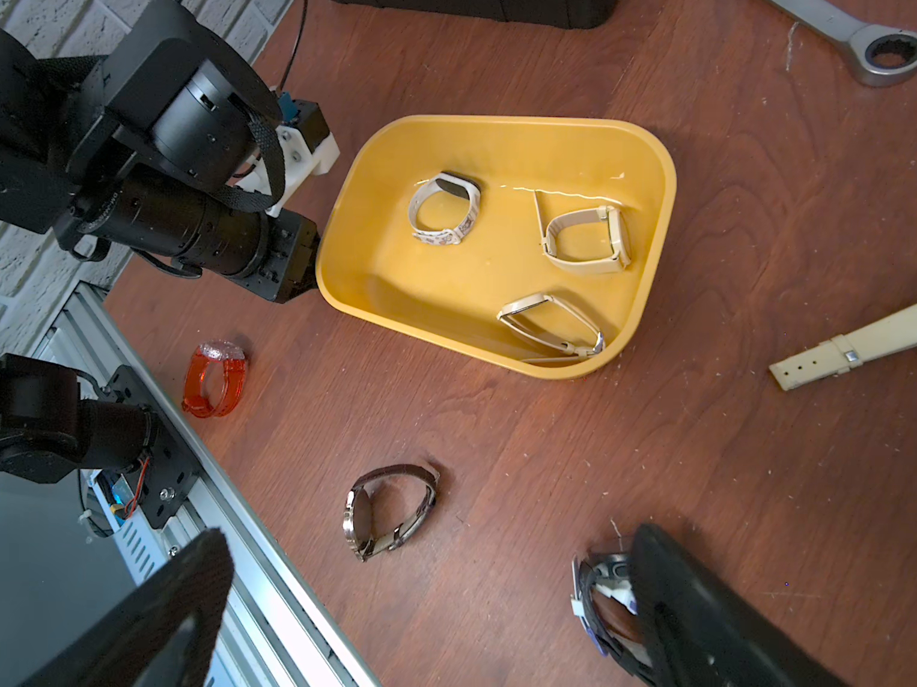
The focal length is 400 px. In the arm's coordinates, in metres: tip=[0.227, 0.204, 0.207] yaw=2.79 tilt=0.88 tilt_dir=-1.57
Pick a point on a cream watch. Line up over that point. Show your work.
Cream watch: at (834, 355)
Where the gripper would land: (551, 506)
Offset right in the picture: about 0.160 m
Offset up in the picture: about 0.077 m
Picture right, in the arm's axes = (cos(yaw), sin(yaw)) = (cos(2.79), sin(2.79)) = (-0.939, 0.344)
Picture up, in the arm's axes = (-sin(yaw), cos(yaw)) = (-0.344, -0.939)
Move = offset right * picture right + offset up * picture up = 0.160 * (-0.939, 0.344) + 0.077 * (-0.344, -0.939) = (-0.177, -0.017) m
Target = tip + move = (0.227, 0.204) + (-0.177, -0.017) = (0.050, 0.187) m
Distance to move = sqrt((-0.177)^2 + (-0.017)^2) = 0.178 m
Lined up before moving (within 0.02 m)? 0.178 >= 0.02, so no
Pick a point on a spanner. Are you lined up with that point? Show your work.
Spanner: at (886, 52)
Where the gripper would land: (551, 506)
Offset right in the picture: about 0.238 m
Offset up in the picture: about 0.263 m
Picture right, in the arm's axes = (cos(yaw), sin(yaw)) = (cos(2.79), sin(2.79)) = (-0.939, 0.344)
Picture up, in the arm's axes = (-sin(yaw), cos(yaw)) = (-0.344, -0.939)
Move = offset right * picture right + offset up * picture up = 0.238 * (-0.939, 0.344) + 0.263 * (-0.344, -0.939) = (-0.314, -0.165) m
Target = tip + move = (0.227, 0.204) + (-0.314, -0.165) = (-0.087, 0.039) m
Distance to move = sqrt((-0.314)^2 + (-0.165)^2) = 0.355 m
Lined up (within 0.02 m)? 0.355 >= 0.02, so no
